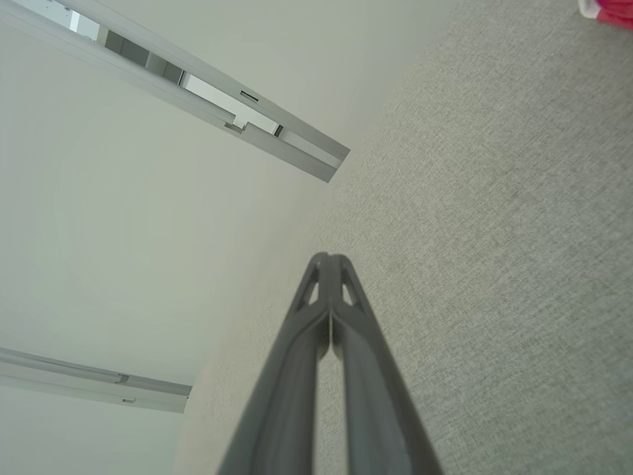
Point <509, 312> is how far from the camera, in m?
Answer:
0.152m
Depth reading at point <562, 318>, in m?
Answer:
0.133m
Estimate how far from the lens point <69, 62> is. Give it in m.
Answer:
0.529m
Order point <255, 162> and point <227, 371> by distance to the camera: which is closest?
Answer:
point <227, 371>
